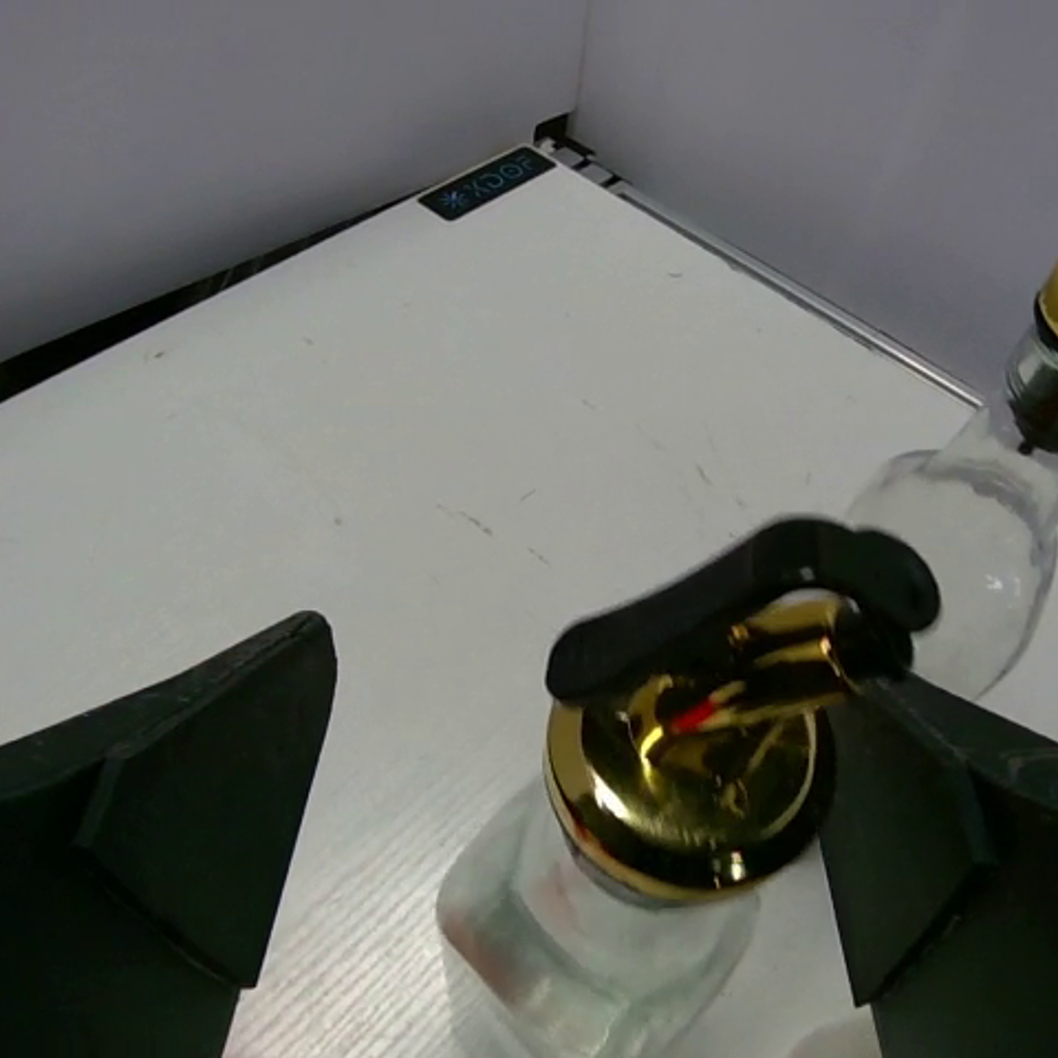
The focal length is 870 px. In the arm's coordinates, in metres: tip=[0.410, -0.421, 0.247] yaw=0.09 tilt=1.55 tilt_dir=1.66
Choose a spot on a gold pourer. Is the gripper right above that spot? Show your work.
Gold pourer: pixel (686, 761)
Going straight down, the gripper lands at: (500, 949)
Error right in the image ≈ 0.013 m
Error up in the image ≈ -0.039 m (measured parallel to the ground, though from here the point appears above the landing spot)
Image right, in the arm's axes = (cos(yaw), sin(yaw)) = (cos(0.09), sin(0.09)) = (0.996, 0.090)
Image up, in the arm's axes = (-sin(yaw), cos(yaw)) = (-0.090, 0.996)
Move = error right × image right + error up × image up = 0.013 × (0.996, 0.090) + (-0.039) × (-0.090, 0.996) = (0.016, -0.038) m
Target = tip + move = (0.410, -0.421) + (0.016, -0.038) = (0.426, -0.459) m
Distance to move = √(0.016² + (-0.038)²) = 0.041 m
Lined up (within 0.02 m)? 0.041 ≥ 0.02, so no
